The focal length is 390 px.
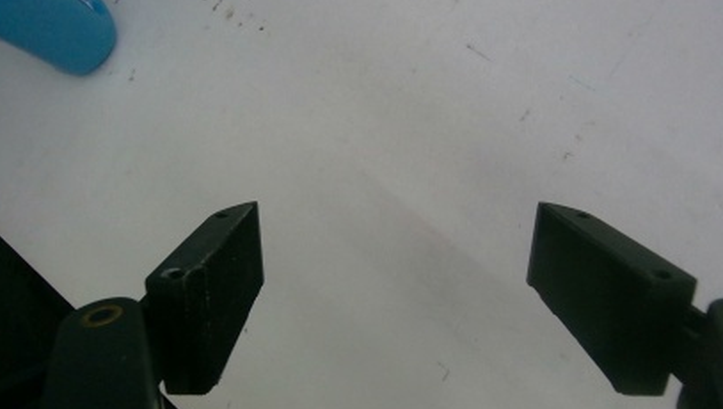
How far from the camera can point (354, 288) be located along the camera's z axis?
18.8 centimetres

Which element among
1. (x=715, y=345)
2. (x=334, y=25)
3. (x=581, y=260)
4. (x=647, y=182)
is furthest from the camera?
(x=334, y=25)

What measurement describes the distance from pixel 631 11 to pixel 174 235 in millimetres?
254

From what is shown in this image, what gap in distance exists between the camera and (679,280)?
65mm

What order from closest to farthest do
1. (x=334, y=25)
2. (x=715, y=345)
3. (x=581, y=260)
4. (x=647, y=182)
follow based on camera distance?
(x=715, y=345) → (x=581, y=260) → (x=647, y=182) → (x=334, y=25)

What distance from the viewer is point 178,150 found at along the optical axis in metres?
0.212

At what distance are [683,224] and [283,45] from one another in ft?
0.690

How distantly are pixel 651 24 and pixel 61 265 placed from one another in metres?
0.330

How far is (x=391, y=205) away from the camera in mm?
189

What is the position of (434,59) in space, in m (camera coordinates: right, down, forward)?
(0.037, -0.073, 0.195)

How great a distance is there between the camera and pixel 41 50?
19.4cm

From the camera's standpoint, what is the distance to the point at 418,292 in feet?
0.599

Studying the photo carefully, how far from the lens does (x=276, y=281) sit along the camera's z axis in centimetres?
19.4

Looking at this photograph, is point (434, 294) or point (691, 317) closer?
point (691, 317)

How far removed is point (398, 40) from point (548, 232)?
139 millimetres

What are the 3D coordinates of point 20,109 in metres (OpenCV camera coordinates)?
(-0.208, -0.058, 0.233)

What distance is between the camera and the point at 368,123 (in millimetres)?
196

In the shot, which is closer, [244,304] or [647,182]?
[244,304]

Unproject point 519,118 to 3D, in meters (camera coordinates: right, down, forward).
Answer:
(0.076, -0.041, 0.184)

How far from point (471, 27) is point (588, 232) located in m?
0.145

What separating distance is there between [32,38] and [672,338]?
265mm

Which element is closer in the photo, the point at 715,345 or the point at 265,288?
the point at 715,345

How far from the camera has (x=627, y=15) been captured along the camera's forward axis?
18.2cm
